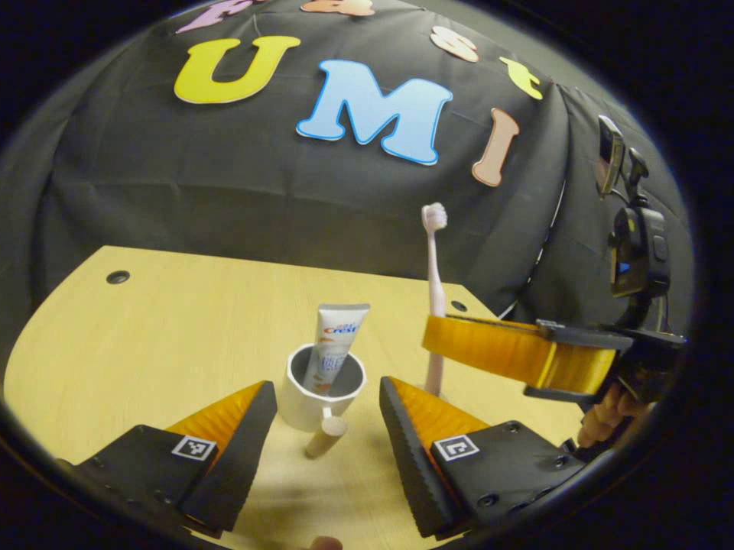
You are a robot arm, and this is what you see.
point (293, 416) depth value (inches): 8.9
point (193, 192) distance to camera (inches): 17.5
closest to lens, point (487, 170) or point (157, 360): point (157, 360)
point (278, 246) z-depth (inches): 23.6
farther item, point (451, 172) vs point (222, 333): point (451, 172)
point (487, 170)–point (222, 333) distance (inches): 32.5
